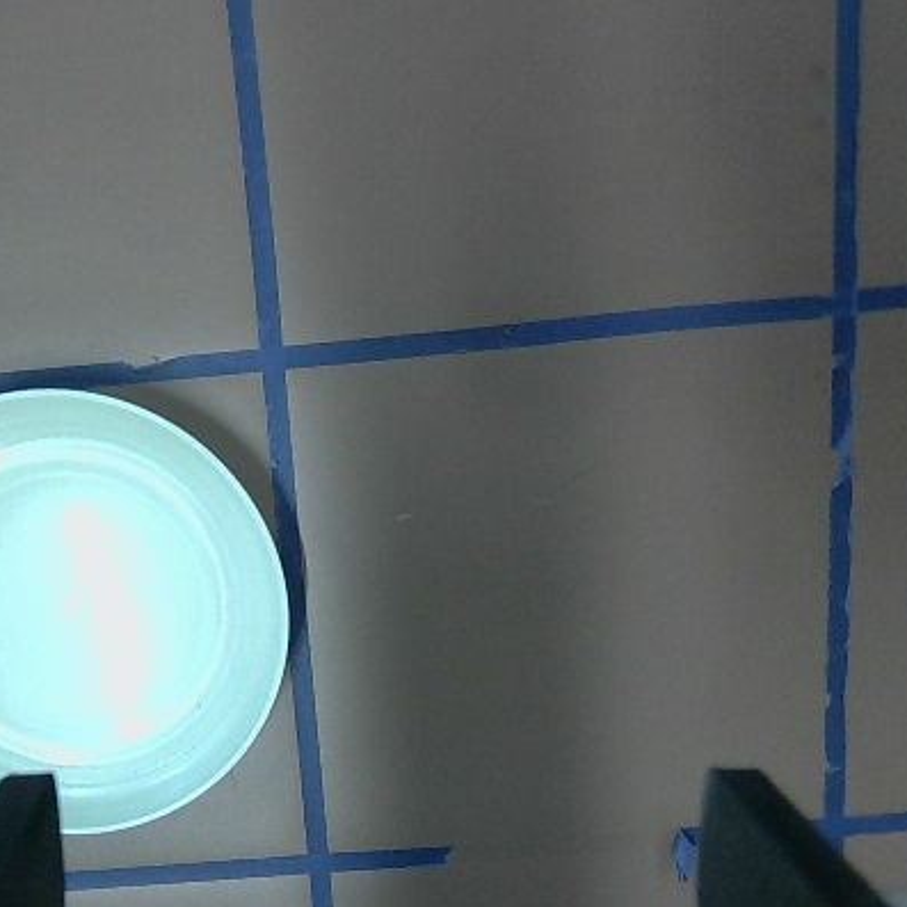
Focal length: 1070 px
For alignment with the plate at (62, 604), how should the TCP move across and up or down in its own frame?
12.4cm left, then 5.2cm down.

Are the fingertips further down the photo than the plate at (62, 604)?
Yes.

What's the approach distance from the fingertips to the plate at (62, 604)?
Around 30.6cm.

